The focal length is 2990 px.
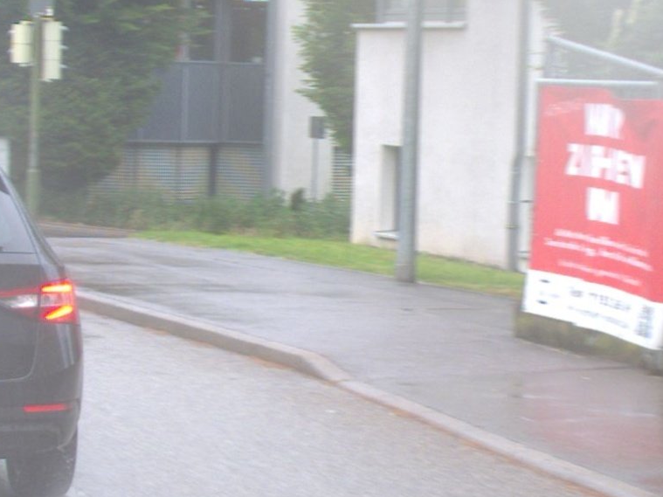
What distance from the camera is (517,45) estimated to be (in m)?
34.3

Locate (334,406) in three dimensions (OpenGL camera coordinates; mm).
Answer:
(15, -882, -16811)

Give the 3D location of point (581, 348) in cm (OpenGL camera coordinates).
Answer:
(162, -64, -1945)

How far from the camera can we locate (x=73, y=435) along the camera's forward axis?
1081 centimetres

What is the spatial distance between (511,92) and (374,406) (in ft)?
58.9

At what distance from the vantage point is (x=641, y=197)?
18.8 m

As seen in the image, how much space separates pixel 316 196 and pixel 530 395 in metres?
46.0

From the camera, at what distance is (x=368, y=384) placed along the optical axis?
17.9 meters

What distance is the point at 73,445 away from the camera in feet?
35.2

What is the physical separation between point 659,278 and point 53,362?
836 cm

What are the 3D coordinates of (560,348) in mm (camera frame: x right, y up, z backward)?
(1506, -655, -19753)

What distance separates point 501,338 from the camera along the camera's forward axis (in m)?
20.3

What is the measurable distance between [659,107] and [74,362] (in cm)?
837

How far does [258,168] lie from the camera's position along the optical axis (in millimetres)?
64003

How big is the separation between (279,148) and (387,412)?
4738 centimetres

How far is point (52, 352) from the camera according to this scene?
10715 mm

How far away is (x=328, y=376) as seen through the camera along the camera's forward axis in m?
18.6
